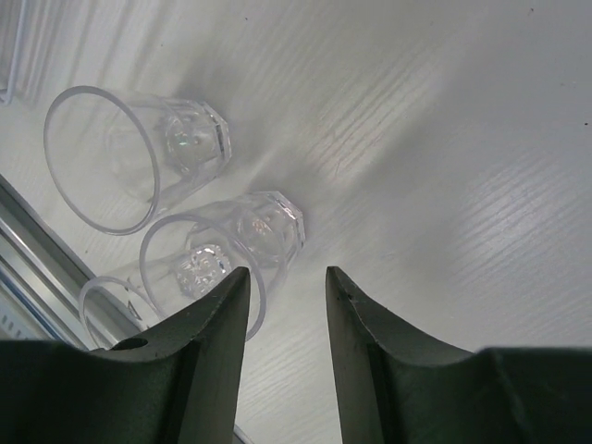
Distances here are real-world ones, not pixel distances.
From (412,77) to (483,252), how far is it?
90 millimetres

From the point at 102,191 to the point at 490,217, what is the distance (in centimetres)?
22.3

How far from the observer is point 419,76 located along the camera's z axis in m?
0.160

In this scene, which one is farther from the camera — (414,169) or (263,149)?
(263,149)

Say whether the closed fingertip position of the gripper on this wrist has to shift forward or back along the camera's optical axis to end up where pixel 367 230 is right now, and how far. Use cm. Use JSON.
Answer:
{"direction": "forward", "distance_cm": 4.6}

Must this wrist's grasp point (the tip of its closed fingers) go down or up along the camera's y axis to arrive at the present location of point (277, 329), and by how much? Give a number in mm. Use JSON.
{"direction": "down", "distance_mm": 50}

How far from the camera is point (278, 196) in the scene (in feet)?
0.680

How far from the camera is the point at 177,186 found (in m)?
0.167

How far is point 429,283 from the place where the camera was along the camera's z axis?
0.192 meters

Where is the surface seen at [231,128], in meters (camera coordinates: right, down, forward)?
(-0.036, -0.054, 0.204)

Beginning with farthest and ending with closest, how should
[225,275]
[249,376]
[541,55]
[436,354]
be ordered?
[249,376] > [225,275] > [541,55] > [436,354]

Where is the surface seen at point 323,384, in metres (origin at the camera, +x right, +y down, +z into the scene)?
(0.019, 0.108, 0.245)

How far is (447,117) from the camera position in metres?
0.162

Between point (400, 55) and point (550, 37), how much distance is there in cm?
5.7

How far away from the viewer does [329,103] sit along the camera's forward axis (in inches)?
7.04

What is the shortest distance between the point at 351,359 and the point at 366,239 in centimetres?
11.5

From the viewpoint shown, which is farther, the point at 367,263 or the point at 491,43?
the point at 367,263

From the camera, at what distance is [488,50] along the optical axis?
0.147 m

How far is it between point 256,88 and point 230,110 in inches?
0.80

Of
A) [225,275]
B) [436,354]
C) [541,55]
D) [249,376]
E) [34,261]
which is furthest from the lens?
[34,261]

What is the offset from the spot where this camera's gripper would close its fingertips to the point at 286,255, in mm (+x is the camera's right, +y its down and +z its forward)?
(-2, -2, 64)

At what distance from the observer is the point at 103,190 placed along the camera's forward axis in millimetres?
230

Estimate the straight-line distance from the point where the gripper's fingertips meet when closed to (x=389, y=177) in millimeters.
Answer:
74

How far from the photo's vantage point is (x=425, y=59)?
0.516 ft

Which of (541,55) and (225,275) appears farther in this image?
(225,275)

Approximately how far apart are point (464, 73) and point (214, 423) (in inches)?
6.28

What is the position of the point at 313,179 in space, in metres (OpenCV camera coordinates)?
(0.009, -0.024, 0.196)
